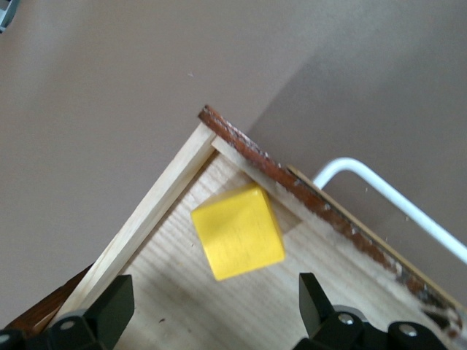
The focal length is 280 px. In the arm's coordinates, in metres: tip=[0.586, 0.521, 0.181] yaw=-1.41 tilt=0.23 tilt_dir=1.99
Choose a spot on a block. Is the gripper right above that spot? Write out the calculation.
Block: pixel (237, 232)
Spot straight below the gripper: (224, 263)
Error right in the image ≈ 0.009 m
Error up in the image ≈ 0.022 m
Image right, in the arm's axes = (cos(yaw), sin(yaw)) = (cos(-1.41), sin(-1.41)) = (0.160, -0.987)
Image up, in the arm's axes = (-sin(yaw), cos(yaw)) = (0.987, 0.160)
Move = error right × image right + error up × image up = 0.009 × (0.160, -0.987) + 0.022 × (0.987, 0.160) = (0.023, -0.005) m
Goal = tip + move = (0.586, 0.521) + (0.023, -0.005) = (0.609, 0.516) m
Length of the move = √(0.023² + (-0.005)²) = 0.024 m
Lined up (within 0.02 m)? 0.024 ≥ 0.02, so no
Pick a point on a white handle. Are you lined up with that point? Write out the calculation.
White handle: pixel (394, 197)
Spot straight below the gripper: (224, 263)
Error right in the image ≈ 0.106 m
Error up in the image ≈ 0.041 m
Image right, in the arm's axes = (cos(yaw), sin(yaw)) = (cos(-1.41), sin(-1.41)) = (0.160, -0.987)
Image up, in the arm's axes = (-sin(yaw), cos(yaw)) = (0.987, 0.160)
Move = error right × image right + error up × image up = 0.106 × (0.160, -0.987) + 0.041 × (0.987, 0.160) = (0.057, -0.098) m
Goal = tip + move = (0.586, 0.521) + (0.057, -0.098) = (0.643, 0.423) m
Length of the move = √(0.057² + (-0.098)²) = 0.113 m
Lined up (within 0.02 m)? 0.113 ≥ 0.02, so no
